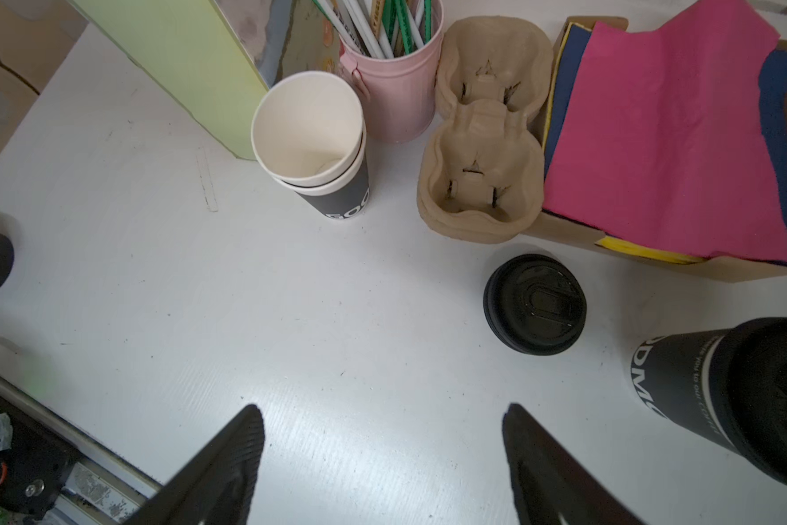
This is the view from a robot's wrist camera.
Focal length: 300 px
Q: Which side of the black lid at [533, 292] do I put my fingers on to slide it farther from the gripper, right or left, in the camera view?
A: left
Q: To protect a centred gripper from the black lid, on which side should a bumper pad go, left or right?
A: right
